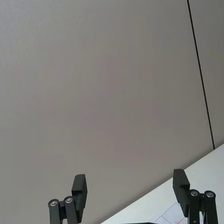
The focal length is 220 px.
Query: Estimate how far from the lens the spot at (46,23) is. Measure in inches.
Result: 12.4 in.
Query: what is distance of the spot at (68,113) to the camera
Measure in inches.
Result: 13.8 in.
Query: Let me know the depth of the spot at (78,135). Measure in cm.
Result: 36.4 cm.
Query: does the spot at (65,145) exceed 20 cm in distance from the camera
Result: Yes.
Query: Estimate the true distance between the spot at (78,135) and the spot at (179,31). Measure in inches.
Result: 11.0 in.
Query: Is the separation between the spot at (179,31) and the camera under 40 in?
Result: Yes.
